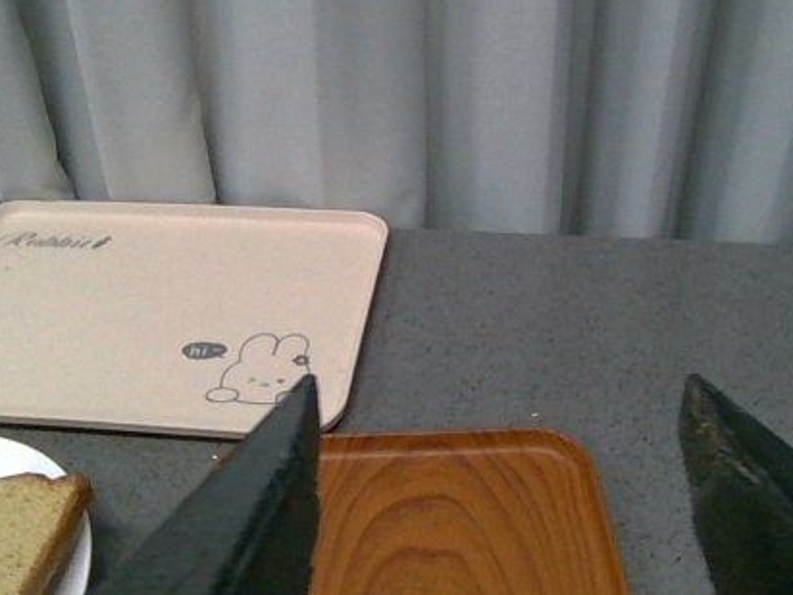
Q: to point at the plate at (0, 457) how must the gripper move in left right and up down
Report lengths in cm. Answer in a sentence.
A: Jog 24.5 centimeters to the left and 25.8 centimeters down.
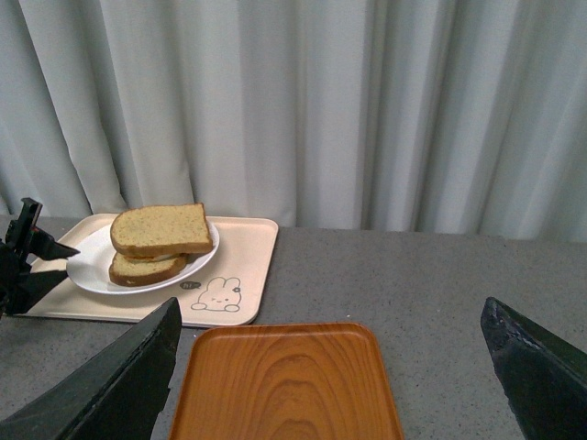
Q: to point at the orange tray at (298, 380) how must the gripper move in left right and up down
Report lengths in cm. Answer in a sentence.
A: Jog 0.4 centimeters to the left and 28.0 centimeters down.
